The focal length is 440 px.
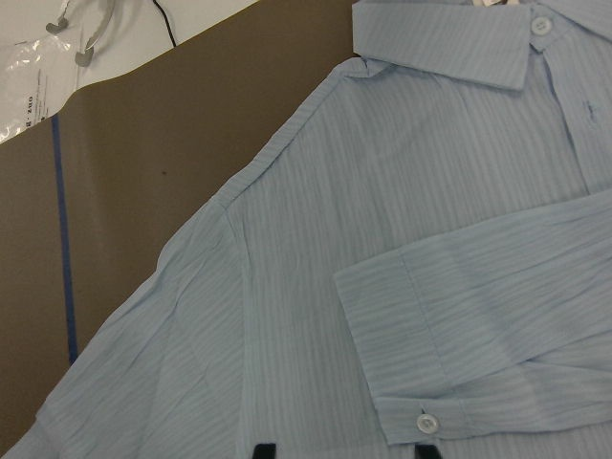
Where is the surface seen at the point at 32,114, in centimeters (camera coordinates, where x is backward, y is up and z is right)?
(-62.1, 16.0, -38.6)

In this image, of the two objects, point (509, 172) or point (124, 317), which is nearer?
point (509, 172)

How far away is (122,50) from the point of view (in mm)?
588

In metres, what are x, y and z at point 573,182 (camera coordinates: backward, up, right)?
(-0.262, 0.027, 0.158)

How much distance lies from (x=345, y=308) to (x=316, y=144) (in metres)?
0.123

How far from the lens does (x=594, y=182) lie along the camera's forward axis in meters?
0.257

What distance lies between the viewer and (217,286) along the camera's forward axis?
341 millimetres

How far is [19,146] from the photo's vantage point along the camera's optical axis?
467 millimetres

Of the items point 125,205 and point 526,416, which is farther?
point 125,205

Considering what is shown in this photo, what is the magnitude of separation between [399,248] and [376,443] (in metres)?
0.123

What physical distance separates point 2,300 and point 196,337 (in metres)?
0.233

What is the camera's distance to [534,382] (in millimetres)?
247

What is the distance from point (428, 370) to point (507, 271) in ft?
0.250

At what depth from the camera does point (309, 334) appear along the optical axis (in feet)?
1.002

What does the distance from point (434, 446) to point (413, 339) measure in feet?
0.203

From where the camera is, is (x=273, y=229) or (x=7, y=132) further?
(x=7, y=132)

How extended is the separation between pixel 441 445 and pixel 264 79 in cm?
29.2

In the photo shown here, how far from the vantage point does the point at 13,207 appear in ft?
1.481

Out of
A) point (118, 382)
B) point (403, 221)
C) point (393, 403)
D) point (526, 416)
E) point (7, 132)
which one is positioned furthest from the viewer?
point (7, 132)

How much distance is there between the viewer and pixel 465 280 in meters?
0.272

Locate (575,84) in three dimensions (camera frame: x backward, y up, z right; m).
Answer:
(-0.270, 0.088, 0.164)

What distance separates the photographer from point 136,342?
0.359m

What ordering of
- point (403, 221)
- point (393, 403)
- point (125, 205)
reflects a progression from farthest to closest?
1. point (125, 205)
2. point (403, 221)
3. point (393, 403)
